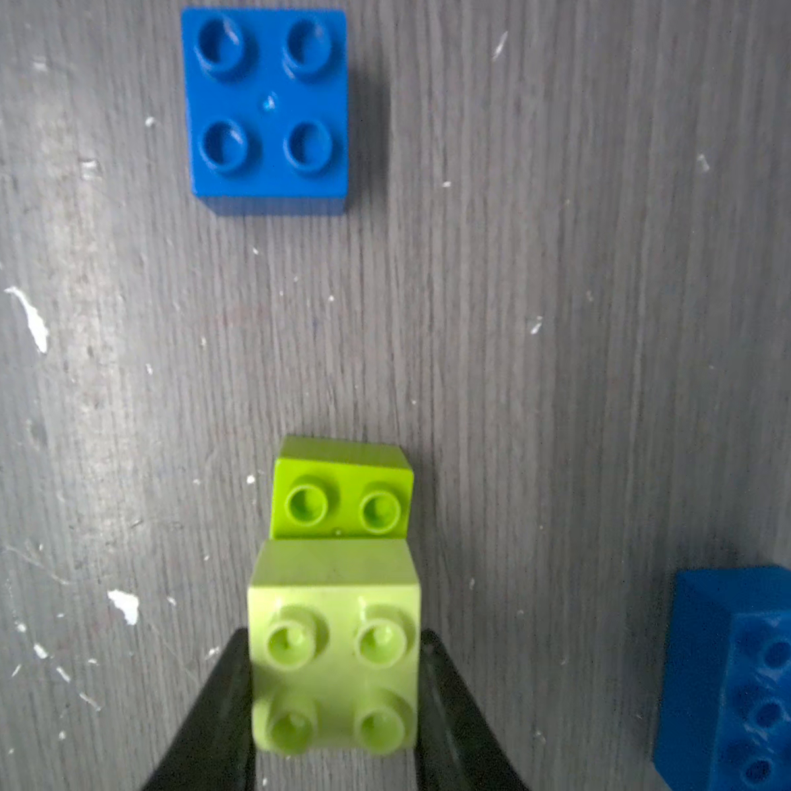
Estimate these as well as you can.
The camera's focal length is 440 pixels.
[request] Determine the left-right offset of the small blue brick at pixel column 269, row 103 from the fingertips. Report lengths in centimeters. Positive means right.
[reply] -1.6
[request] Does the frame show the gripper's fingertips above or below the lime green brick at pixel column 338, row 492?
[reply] below
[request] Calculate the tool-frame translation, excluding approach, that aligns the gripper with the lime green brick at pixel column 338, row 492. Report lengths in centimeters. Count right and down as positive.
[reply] (-0.3, -2.7)
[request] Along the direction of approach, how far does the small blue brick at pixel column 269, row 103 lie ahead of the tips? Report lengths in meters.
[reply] 0.038
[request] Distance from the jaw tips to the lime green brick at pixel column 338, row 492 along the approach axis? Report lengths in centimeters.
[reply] 1.6
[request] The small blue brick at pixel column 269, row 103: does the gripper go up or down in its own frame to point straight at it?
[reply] up
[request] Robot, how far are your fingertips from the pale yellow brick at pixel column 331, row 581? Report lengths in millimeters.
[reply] 24
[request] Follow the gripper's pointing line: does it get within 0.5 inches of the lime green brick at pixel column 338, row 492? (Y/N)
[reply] N
